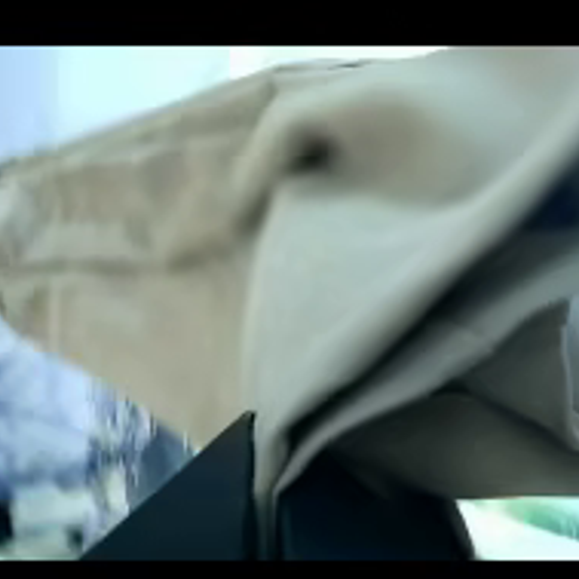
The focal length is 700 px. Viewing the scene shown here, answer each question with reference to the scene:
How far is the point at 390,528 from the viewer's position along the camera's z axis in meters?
0.108

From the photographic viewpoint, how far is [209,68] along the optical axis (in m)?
0.542

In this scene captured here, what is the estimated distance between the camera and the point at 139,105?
0.606 metres

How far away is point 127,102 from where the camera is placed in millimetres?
617

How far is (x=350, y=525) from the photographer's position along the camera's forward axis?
0.355 feet

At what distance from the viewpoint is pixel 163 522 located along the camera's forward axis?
106 millimetres
